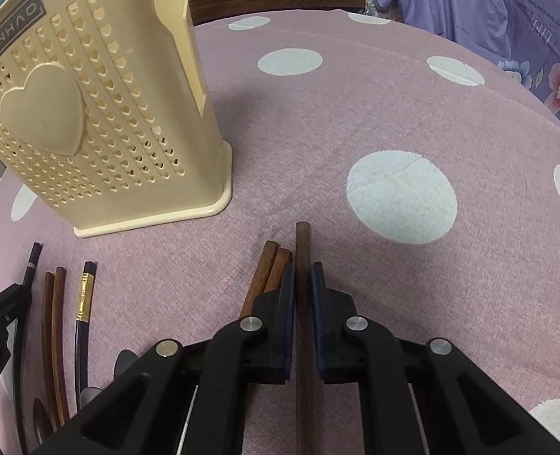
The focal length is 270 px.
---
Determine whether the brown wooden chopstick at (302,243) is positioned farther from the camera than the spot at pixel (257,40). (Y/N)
N

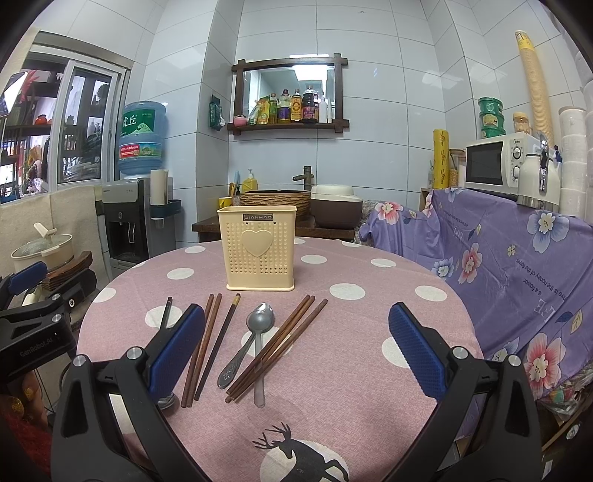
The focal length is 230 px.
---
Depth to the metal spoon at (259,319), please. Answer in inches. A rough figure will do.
12

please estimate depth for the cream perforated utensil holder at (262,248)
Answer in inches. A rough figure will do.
16

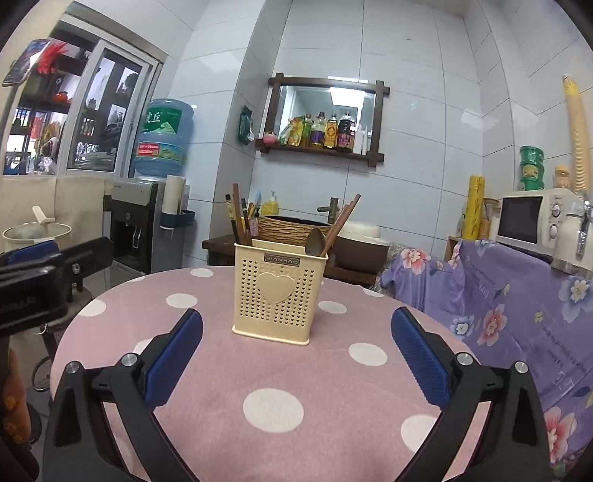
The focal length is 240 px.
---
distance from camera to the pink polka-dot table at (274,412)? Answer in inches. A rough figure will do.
8

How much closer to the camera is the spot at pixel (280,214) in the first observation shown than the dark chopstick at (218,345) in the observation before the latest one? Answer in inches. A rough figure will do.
4

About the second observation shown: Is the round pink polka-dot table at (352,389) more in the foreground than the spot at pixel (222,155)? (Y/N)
Y

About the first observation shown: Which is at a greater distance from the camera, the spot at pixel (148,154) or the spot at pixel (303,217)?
spot at pixel (303,217)

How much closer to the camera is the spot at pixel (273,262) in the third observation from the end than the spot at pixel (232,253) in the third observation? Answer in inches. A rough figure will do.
36

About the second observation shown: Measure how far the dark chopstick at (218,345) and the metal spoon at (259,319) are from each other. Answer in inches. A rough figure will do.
3

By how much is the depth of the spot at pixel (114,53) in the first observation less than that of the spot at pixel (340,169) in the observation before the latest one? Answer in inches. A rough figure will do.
51

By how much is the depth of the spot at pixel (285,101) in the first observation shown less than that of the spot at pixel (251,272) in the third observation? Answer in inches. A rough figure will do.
6

